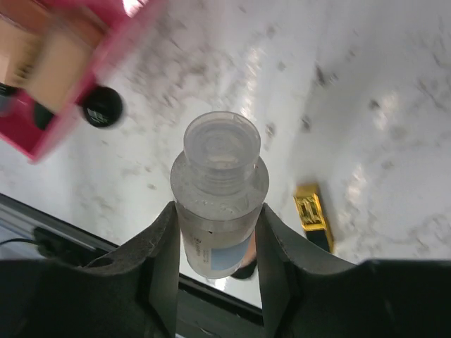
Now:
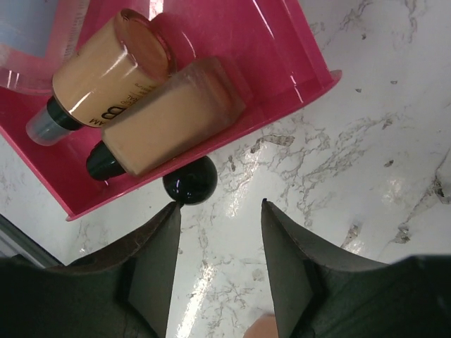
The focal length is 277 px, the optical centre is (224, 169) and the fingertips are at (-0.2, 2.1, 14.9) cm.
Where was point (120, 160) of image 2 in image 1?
[42, 105]
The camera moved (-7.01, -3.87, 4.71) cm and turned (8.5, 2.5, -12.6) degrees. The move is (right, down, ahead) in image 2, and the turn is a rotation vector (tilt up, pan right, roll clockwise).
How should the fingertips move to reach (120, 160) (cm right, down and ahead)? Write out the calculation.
In image 1: (42, 105)
Lens distortion: small
Without the rotation = (42, 105) rotated by (-8.5, -2.5, 12.6) degrees = (45, 107)
Disparity in x = 45 − 120 = -75 px
Pixels from centre = 45 − 224 = -179 px
Depth = (focal length × move right − pixels from centre × move ahead) / disparity = (277 × (-7.01) − (-179) × 4.71) / (-75) = (-1941.77 − (-843.09)) / (-75) = -1098.68 / (-75) = 14.6 cm
Right of the camera = (x − centre x) × depth / focal length = (120 − 224) × 14.6 / 277 = -5.5 cm
Down from the camera = (y − centre y) × depth / focal length = (160 − 169) × 14.6 / 277 = -0.5 cm
Offset = (right, down, depth) − fingertips = (-5.5, -0.5, 14.6) − (-0.2, 2.1, 14.9) = (-5.3, -2.6, -0.3) cm
Between the fingers? no
